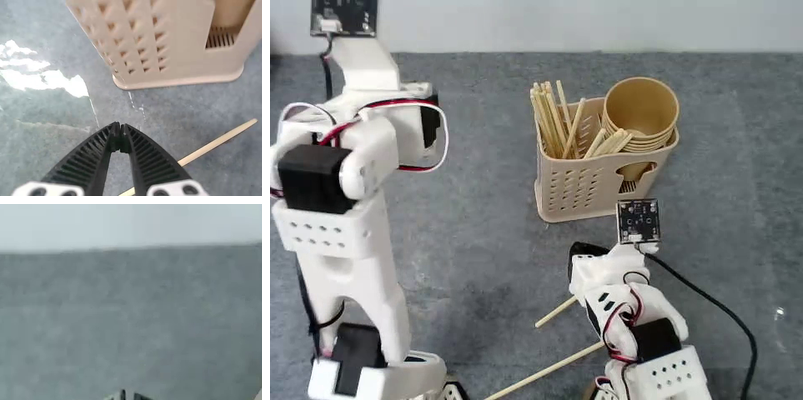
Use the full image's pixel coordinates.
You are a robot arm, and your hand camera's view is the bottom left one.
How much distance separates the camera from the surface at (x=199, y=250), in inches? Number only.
20.3

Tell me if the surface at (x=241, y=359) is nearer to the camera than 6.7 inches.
no

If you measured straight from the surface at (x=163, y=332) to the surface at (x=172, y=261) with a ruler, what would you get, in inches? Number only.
4.1

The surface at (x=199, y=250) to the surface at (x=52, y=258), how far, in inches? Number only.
7.2

